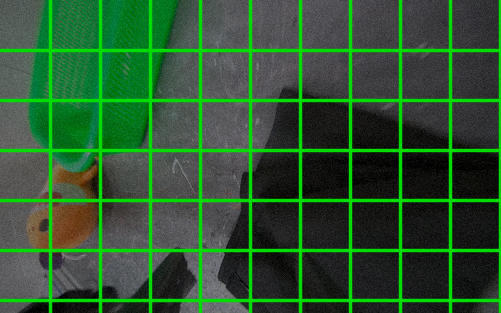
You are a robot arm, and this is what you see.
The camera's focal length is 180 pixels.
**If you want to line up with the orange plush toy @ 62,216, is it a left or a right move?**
left

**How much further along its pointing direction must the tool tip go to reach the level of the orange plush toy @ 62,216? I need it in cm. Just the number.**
16.8

